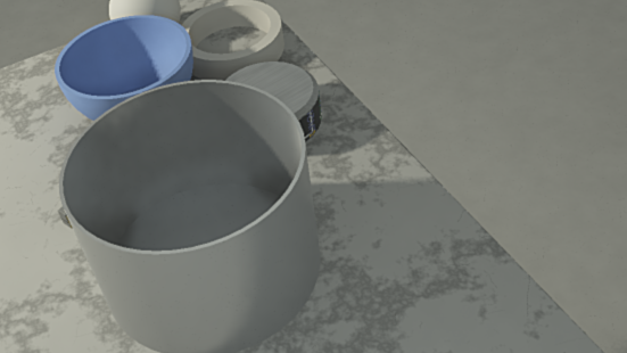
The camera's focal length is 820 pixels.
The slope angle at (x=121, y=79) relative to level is 46°.
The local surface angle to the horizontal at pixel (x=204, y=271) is 90°.
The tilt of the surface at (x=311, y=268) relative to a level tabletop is 90°.
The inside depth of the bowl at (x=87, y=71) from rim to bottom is 5.5 centimeters.
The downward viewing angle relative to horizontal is 44°.
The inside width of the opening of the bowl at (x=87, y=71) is 10.7 centimeters.
